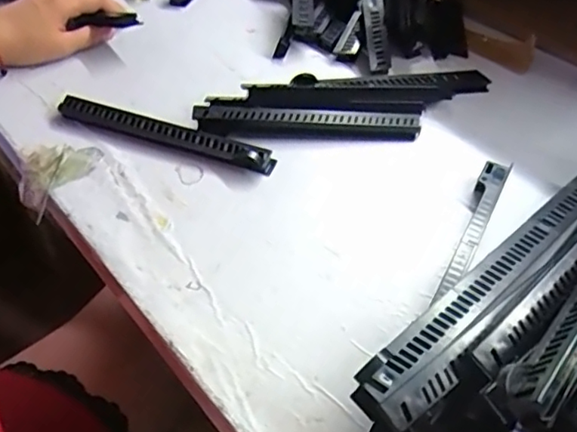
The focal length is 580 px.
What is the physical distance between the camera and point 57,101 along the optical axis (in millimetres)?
525

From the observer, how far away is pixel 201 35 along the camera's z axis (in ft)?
2.041

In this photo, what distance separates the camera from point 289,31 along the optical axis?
581mm

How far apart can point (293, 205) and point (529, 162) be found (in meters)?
0.208

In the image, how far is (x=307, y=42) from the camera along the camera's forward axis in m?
0.608

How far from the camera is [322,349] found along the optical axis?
362mm

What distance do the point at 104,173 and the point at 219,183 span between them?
0.093 metres

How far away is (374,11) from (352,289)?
33.5 cm

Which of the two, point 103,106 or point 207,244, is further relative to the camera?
point 103,106

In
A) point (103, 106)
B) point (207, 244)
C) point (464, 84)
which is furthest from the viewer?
point (464, 84)

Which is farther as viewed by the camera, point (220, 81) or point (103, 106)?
point (220, 81)

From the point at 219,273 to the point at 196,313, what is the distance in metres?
0.036

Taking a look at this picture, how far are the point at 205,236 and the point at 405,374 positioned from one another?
7.13 inches

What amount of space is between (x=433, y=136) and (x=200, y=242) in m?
0.234

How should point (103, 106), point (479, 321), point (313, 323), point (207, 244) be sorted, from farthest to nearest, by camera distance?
point (103, 106) > point (207, 244) > point (313, 323) > point (479, 321)

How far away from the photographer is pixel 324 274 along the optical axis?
0.403 m

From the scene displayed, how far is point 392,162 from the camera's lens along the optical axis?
1.612 feet

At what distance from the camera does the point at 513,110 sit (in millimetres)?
558

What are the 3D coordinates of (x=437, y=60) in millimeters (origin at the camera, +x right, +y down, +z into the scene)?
(156, -163, 602)

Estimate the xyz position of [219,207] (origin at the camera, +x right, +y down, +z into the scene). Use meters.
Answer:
(-0.053, -0.007, 0.445)

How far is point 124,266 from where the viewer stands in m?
0.397

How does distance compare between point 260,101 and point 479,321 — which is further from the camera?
point 260,101

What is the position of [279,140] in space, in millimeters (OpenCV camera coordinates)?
(-8, -65, 489)
